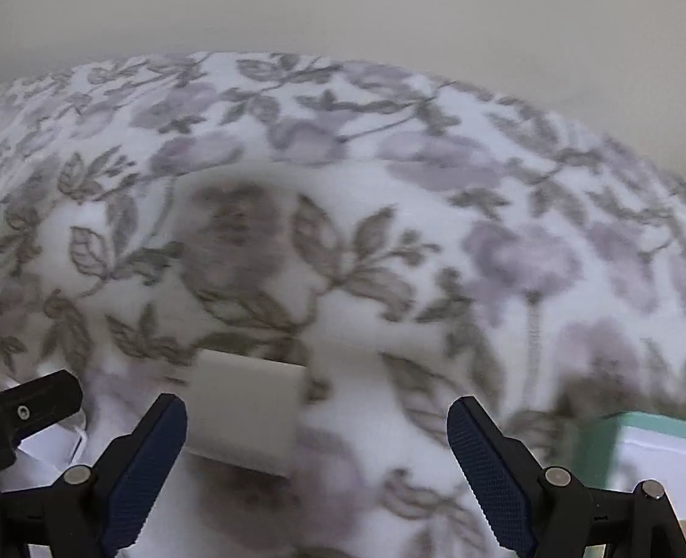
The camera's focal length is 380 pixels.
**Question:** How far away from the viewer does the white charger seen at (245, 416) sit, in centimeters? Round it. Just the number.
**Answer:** 12

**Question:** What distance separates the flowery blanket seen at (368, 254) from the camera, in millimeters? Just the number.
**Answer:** 183

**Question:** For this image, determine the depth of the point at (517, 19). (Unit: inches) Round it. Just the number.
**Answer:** 8

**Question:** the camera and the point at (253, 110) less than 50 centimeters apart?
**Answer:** yes

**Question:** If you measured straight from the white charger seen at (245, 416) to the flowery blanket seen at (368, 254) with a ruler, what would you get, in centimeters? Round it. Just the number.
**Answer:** 10

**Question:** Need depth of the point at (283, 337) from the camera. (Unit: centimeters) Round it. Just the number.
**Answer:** 16

